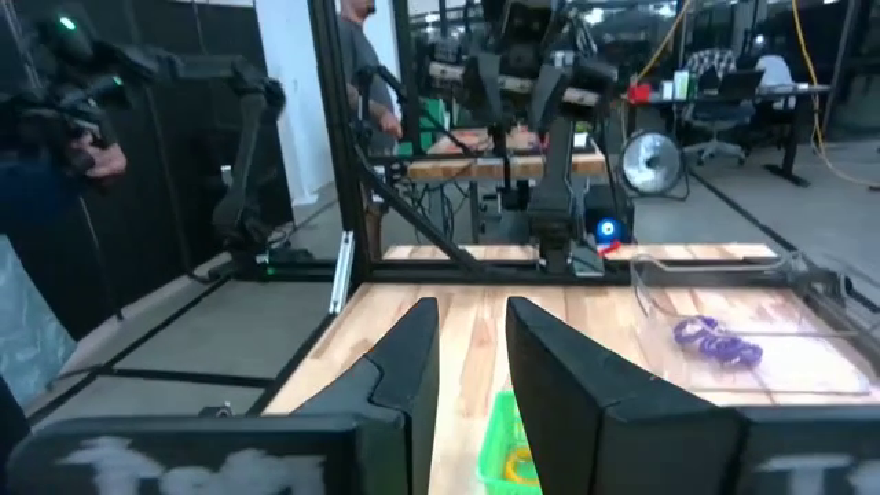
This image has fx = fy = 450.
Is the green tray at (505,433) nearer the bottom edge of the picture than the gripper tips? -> Yes.
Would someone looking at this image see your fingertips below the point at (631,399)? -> No.
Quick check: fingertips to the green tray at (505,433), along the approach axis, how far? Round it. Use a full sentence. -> Projected onto the approach axis, the distance from the fingertips to the green tray comes to 26 centimetres.
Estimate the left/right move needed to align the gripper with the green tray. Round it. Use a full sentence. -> The left/right displacement of the green tray relative to the tool tip is 6 centimetres to the right.
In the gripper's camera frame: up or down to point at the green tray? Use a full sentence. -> For the fingers to point right at the green tray, the wrist-cam view says move down.
